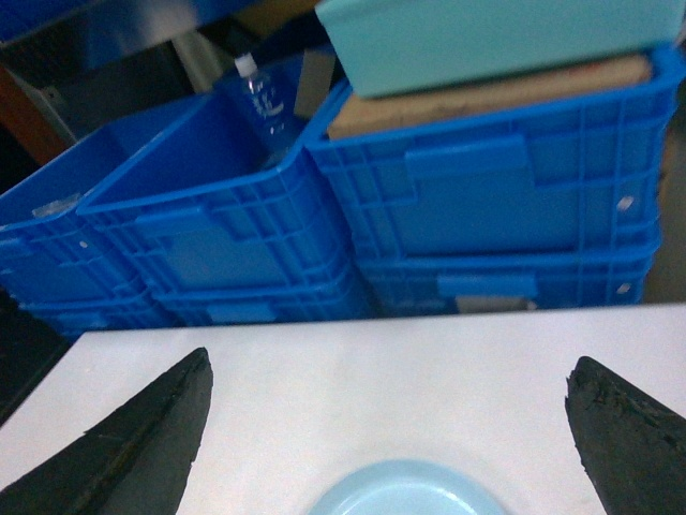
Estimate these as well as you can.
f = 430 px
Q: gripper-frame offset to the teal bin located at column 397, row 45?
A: Right by 1.3 in, up by 1.9 in and forward by 15.5 in
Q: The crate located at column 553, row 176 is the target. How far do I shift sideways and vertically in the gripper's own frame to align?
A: Right by 6.5 in and down by 1.9 in
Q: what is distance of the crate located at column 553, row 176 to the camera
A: 14.7 in
